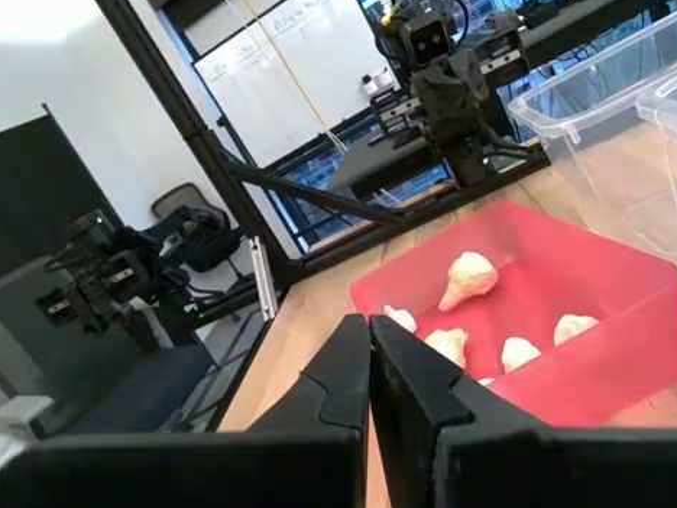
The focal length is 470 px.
the point at (33,16) z-depth = 280.6 centimeters
Distance (the point at (480,336), the point at (230,139)) = 339.7 centimeters
distance between the point at (653,89) and the point at (457,214) = 43.4 centimeters
